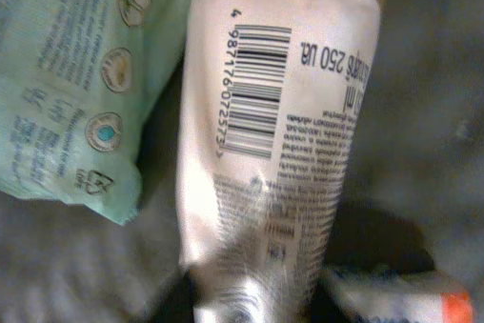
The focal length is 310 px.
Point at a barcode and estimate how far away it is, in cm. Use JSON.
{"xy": [262, 53], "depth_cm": 6.6}
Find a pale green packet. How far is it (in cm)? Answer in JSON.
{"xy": [63, 60], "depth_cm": 8.8}
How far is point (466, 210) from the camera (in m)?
0.104
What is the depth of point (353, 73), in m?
0.069
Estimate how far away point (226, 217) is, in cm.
7.4
